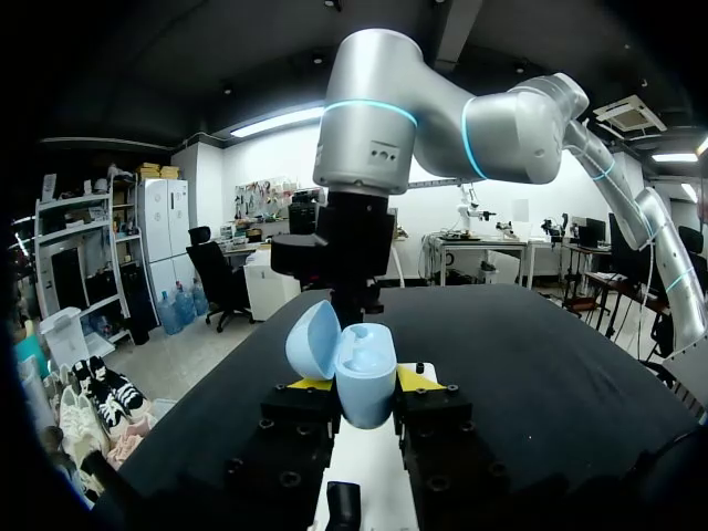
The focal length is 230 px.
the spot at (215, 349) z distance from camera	1.72 m
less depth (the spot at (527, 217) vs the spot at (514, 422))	the spot at (514, 422)
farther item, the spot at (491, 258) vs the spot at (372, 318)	the spot at (491, 258)
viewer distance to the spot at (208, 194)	2.82 m
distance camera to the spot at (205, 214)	2.81 m
